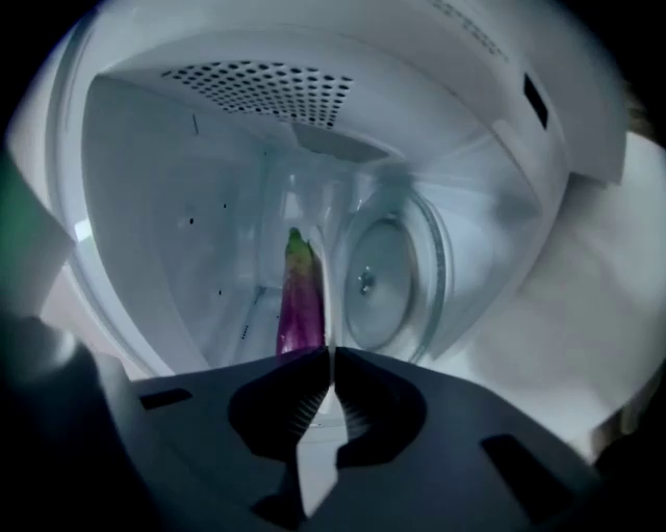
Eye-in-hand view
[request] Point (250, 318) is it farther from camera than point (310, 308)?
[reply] yes
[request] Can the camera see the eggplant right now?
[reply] yes
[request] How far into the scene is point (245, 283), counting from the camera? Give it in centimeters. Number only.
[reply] 27.4
